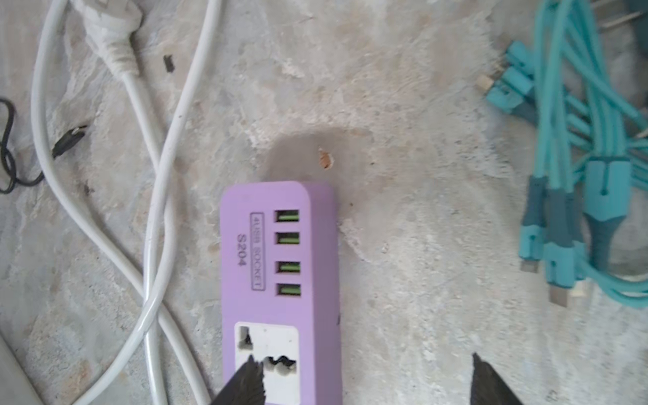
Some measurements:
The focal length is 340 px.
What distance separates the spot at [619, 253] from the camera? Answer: 131 mm
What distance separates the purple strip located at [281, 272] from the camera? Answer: 162 mm
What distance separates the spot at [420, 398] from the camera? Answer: 165 mm
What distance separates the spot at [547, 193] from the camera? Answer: 117 mm
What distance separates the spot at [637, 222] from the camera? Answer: 128 mm
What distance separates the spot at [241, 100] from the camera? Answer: 204 mm
